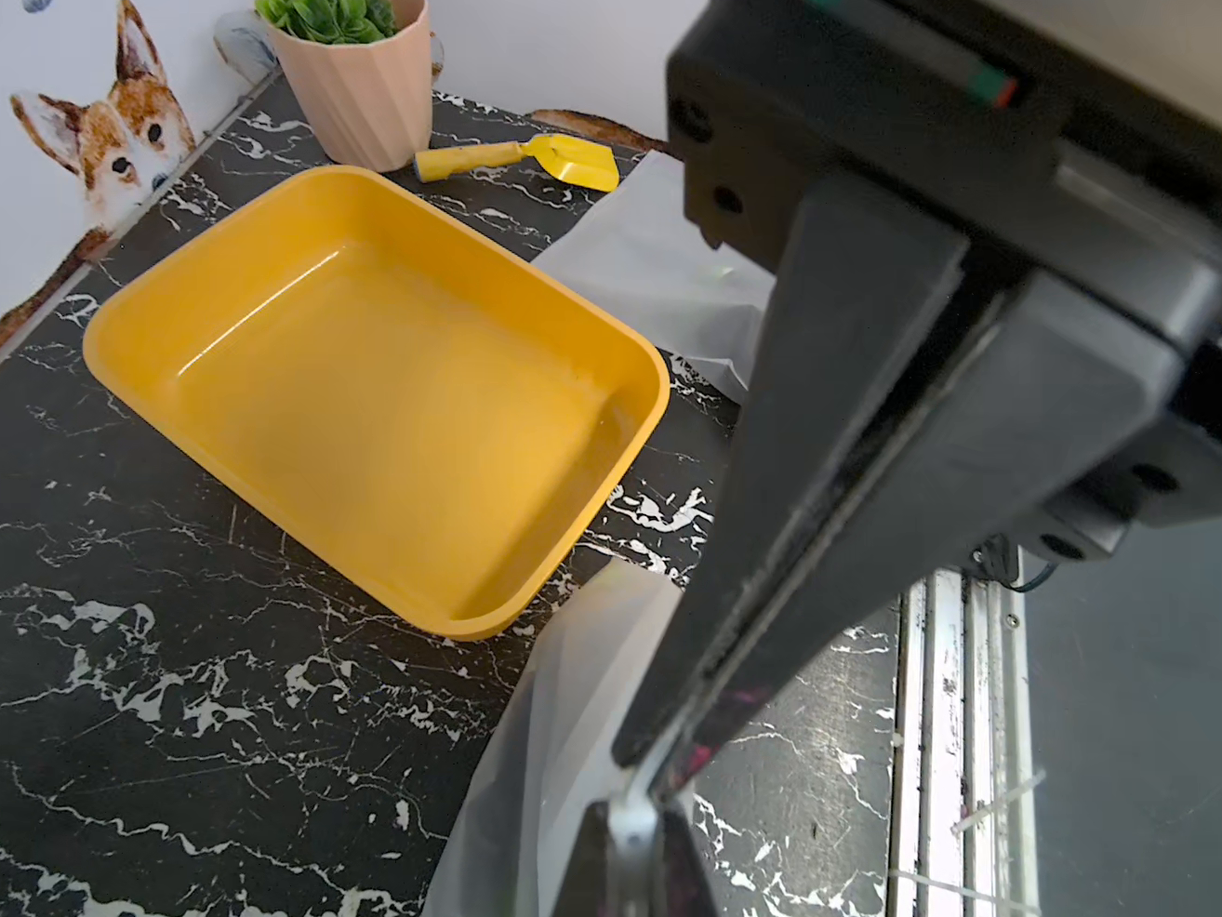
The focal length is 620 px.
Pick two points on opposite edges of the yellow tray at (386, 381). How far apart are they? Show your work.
Real size: about 34.0 cm
Edge pixels: (198, 236), (584, 525)
Size in the image = sqrt((584 - 198)^2 + (525 - 236)^2) = 482 px
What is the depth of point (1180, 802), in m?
0.422
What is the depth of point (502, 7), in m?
0.629
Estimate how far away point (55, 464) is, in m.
0.437
